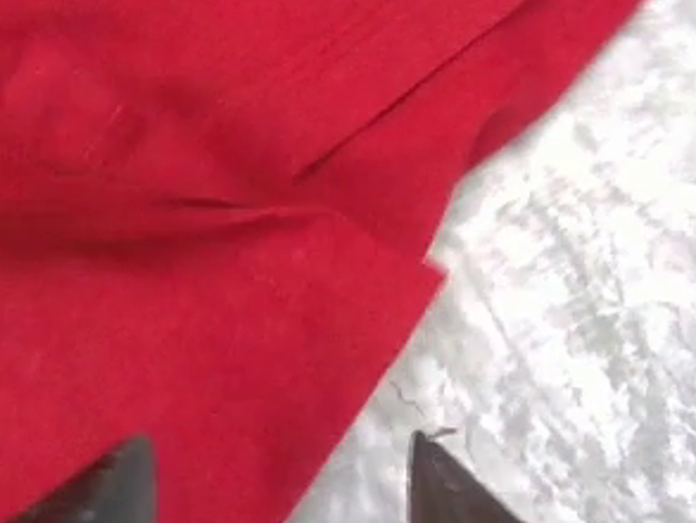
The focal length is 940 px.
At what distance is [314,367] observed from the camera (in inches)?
8.63

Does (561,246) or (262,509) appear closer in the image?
(262,509)

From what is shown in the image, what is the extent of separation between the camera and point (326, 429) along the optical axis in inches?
8.66

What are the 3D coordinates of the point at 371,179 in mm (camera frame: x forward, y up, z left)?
(227, 19, -5)

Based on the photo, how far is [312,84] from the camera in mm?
225

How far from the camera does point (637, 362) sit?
0.264 m

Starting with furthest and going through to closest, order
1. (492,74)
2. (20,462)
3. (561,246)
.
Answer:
(561,246)
(492,74)
(20,462)

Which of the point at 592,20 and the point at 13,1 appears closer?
the point at 13,1

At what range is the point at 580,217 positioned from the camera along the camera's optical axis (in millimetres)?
258

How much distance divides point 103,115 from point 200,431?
77 mm

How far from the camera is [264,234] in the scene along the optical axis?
0.729 ft

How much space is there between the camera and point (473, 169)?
0.824 ft

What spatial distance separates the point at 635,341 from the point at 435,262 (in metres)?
0.063

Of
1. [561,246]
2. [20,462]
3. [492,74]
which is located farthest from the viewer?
[561,246]

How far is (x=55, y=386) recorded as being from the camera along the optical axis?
0.694 ft

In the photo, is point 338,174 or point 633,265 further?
point 633,265

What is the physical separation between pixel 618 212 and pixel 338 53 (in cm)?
9.1

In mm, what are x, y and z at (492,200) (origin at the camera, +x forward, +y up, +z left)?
(253, 16, -38)

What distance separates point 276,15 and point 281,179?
3.8 centimetres

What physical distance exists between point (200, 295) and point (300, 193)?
3.5cm

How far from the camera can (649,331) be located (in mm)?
265

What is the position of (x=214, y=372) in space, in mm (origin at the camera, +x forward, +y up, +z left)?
(216, -26, 31)
